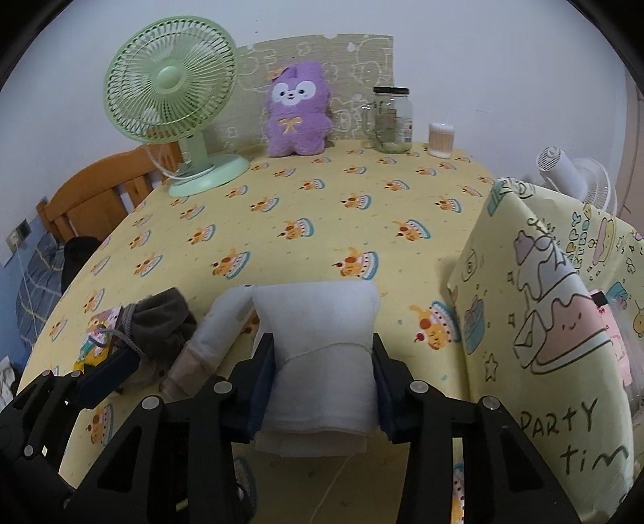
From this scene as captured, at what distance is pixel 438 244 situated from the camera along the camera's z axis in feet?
0.72

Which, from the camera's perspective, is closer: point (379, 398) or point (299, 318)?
point (379, 398)

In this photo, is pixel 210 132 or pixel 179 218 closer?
pixel 179 218

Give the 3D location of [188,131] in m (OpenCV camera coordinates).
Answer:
(-0.208, -0.230, 0.302)

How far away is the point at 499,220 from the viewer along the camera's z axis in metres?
0.10

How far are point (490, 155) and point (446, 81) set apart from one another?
24.3 centimetres

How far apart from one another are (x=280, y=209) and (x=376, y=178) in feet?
0.51

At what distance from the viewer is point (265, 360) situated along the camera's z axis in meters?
0.09

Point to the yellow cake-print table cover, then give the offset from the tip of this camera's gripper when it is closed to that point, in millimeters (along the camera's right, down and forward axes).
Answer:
[322,210], offset (1, -115, 153)

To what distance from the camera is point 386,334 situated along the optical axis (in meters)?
0.16

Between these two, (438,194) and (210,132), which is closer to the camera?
(438,194)

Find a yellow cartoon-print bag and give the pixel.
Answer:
[555,315]

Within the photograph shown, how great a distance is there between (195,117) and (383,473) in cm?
45.5

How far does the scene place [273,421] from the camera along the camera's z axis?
0.08 m

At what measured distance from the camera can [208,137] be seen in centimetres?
52.6

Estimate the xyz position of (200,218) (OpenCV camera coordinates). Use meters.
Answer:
(-0.164, -0.081, 0.305)

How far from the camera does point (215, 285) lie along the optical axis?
0.21m

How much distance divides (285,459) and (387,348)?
91 millimetres

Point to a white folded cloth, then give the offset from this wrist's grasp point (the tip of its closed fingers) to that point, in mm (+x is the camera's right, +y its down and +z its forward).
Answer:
(322, 343), offset (0, -9, -28)

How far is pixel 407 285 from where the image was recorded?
7.34 inches
